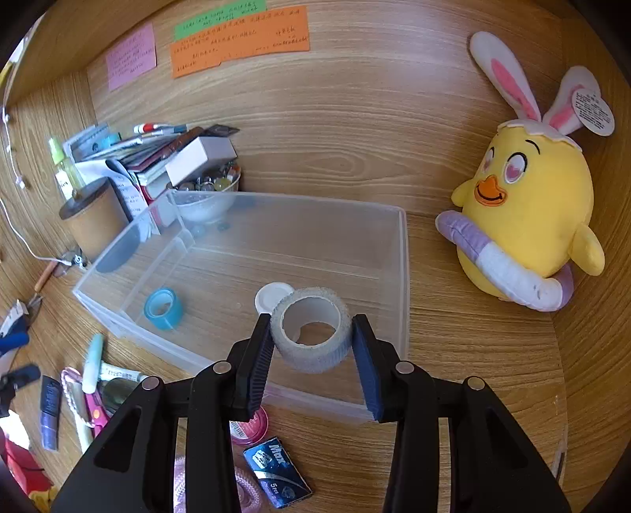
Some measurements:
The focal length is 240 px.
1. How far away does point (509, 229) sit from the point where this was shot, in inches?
Its depth is about 5.5 inches.
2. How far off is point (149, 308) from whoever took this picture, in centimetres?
19.4 centimetres.
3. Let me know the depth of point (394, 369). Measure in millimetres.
It's about 74 millimetres away.
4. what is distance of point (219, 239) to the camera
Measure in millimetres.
Point (219, 239) sits about 276 millimetres away.
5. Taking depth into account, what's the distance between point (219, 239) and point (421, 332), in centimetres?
approx 23.8 centimetres
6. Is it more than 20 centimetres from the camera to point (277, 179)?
Yes.
